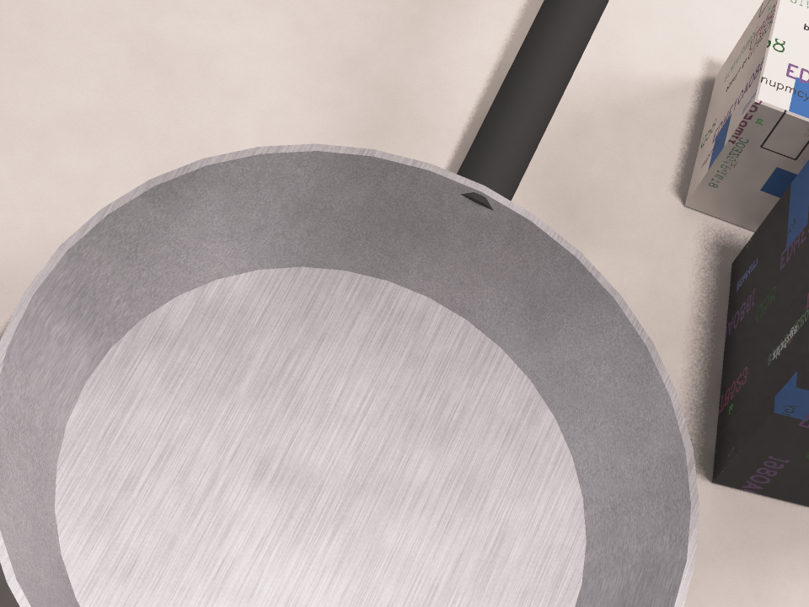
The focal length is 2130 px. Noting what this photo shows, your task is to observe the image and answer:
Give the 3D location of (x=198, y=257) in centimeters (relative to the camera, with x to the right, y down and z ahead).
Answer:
(-7.3, -1.6, 75.5)

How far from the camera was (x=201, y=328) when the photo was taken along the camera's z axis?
0.754 metres

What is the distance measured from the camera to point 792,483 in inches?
30.20

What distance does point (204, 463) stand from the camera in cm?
73.0

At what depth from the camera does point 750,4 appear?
890mm

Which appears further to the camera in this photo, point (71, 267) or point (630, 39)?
point (630, 39)

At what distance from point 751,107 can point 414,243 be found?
0.132 metres

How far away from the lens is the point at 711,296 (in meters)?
0.816

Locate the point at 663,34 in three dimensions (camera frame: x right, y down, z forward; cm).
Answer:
(10.6, -11.0, 87.2)

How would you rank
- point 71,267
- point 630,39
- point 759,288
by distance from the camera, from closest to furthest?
point 71,267
point 759,288
point 630,39

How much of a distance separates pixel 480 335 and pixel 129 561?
15.8cm

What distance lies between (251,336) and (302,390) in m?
0.027

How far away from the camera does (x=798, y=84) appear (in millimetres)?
777

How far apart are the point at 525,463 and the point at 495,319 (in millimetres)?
55

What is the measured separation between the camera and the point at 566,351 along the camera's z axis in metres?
0.765

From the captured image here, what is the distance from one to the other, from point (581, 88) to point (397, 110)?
0.079 metres

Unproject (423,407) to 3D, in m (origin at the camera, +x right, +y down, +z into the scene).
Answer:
(0.007, 0.037, 0.759)

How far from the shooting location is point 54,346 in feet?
2.341

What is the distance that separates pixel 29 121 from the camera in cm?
78.3

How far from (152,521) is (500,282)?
0.155m

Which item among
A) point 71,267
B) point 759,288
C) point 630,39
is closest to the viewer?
point 71,267

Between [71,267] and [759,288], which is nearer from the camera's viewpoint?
[71,267]
